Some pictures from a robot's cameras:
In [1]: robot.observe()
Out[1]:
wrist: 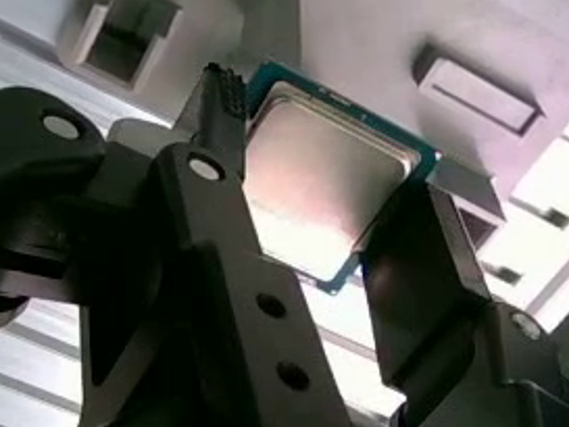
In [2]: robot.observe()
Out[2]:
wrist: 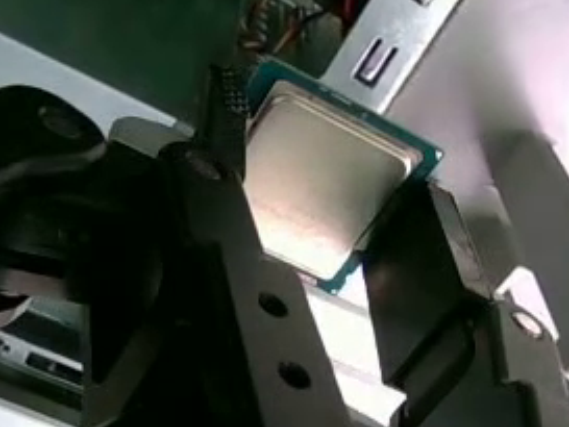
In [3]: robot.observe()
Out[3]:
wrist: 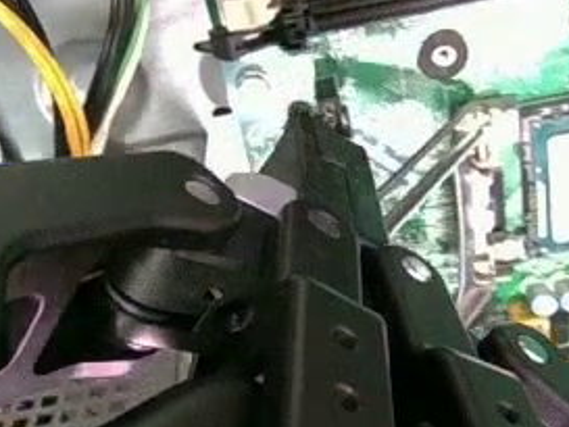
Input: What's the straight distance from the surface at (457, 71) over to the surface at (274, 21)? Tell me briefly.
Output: roughly 4.6 cm
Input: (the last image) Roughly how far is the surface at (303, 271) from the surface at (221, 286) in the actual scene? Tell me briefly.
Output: About 1.3 cm, straight-line.
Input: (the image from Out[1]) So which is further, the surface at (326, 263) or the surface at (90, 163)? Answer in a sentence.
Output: The surface at (326, 263) is the more distant one.
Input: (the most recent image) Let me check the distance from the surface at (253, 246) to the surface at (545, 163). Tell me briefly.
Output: Roughly 10.3 cm.
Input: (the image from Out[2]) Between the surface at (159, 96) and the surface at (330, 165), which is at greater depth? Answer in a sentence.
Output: The surface at (159, 96) is more distant.
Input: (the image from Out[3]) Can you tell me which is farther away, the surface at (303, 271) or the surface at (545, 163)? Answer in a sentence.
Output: The surface at (545, 163) lies farther out.
